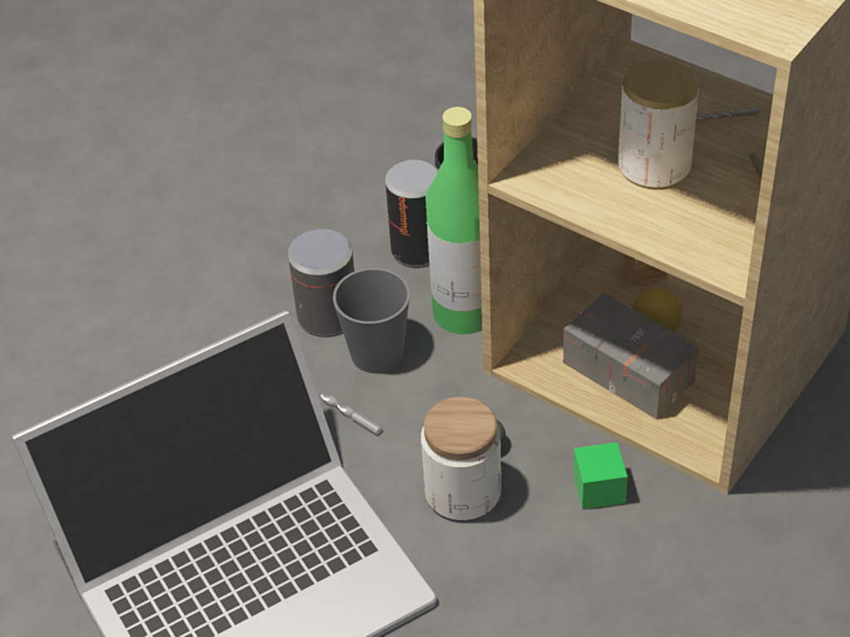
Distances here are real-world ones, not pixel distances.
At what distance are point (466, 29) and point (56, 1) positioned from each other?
60.6cm

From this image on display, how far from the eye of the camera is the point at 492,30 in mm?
1567

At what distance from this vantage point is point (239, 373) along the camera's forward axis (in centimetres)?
174.0

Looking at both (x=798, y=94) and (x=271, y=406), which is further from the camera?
(x=271, y=406)

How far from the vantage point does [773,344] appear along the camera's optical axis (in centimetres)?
168.6

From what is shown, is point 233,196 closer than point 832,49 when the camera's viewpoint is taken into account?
No

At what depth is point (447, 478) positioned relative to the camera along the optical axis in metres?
1.72

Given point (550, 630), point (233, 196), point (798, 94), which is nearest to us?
point (798, 94)

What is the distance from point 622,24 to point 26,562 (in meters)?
0.86

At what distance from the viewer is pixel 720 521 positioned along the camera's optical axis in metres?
1.76

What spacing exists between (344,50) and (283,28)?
0.10 metres

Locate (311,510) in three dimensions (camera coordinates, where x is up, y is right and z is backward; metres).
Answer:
(-0.205, -0.121, -1.779)

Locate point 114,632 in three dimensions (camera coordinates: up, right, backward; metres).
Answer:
(-0.317, -0.313, -1.687)

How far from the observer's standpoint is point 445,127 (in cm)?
176.7

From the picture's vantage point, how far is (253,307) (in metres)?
2.00

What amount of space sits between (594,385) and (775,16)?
593mm

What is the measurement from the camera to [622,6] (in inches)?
56.34
